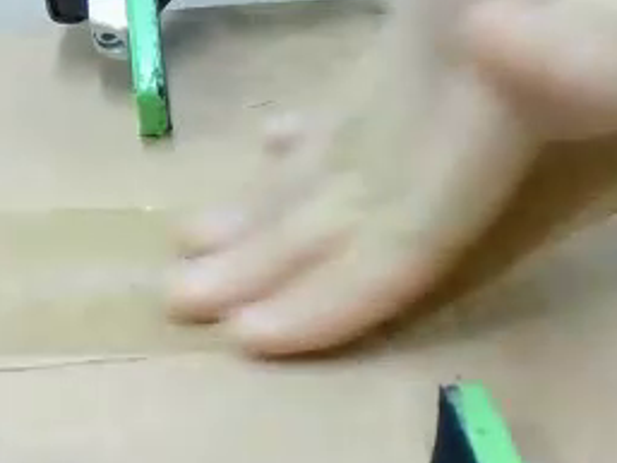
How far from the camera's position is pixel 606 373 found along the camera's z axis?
0.545ft

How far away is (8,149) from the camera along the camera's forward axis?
0.829 feet

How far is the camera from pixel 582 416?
15.8 cm

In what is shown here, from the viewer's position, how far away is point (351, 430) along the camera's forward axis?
6.12 inches

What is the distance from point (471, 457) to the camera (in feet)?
0.404

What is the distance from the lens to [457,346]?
0.192 metres

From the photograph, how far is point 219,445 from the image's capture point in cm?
15.2

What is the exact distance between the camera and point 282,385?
18.0 centimetres

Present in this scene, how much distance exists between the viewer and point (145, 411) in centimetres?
15.8
